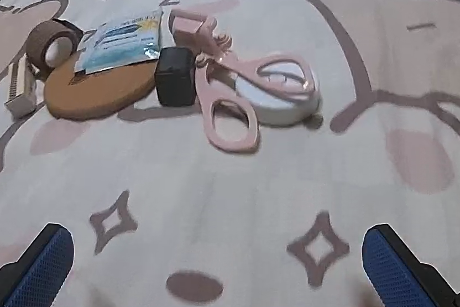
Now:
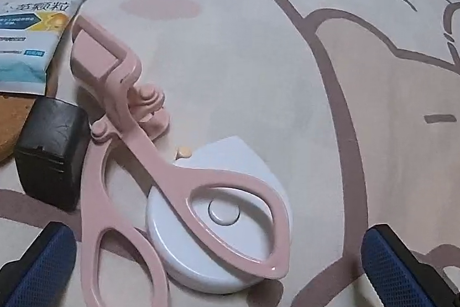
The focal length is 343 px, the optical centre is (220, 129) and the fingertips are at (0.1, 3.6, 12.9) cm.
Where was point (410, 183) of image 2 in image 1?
[400, 62]
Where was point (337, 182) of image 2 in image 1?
[346, 68]
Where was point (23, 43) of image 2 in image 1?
[137, 37]
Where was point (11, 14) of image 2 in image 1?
[119, 28]
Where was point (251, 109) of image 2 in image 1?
[283, 41]
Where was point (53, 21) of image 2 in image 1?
[150, 24]
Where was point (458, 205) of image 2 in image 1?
[445, 71]
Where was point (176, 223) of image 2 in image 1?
[253, 88]
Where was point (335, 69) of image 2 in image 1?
[334, 14]
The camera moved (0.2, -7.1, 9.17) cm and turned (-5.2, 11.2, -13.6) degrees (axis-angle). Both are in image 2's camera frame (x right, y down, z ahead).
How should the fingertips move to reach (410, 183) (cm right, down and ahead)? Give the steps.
In image 1: (400, 62)
Lens distortion: too large to triangulate
Estimated depth ≈ 15.2 cm
Right of the camera ≈ 9.6 cm
Down from the camera ≈ 2.7 cm
Offset = (right, down, depth) − fingertips = (9.6, 2.7, 15.2) − (0.1, 3.6, 12.9) = (9.5, -0.9, 2.3) cm
Between the fingers? no
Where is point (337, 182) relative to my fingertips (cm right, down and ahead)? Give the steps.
In image 1: (346, 68)
Lens distortion: small
Corrected for the turn = (346, 68) rotated by (5.2, -11.2, 13.6) degrees = (290, 62)
Parallax in y = 62 − 182 = -120 px
Pixels from centre = 62 − 129 = -67 px
Depth = (focal length × move down − pixels from centre × move ahead) / parallax = (343 × (-7.1) − (-67) × 9.17) / (-120) = (-2435.3 − (-614.39)) / (-120) = -1820.91 / (-120) = 15.2 cm
Right of the camera ≈ 5.5 cm
Down from the camera ≈ 2.5 cm
Offset = (right, down, depth) − fingertips = (5.5, 2.5, 15.2) − (0.1, 3.6, 12.9) = (5.4, -1.1, 2.3) cm
Between the fingers? no
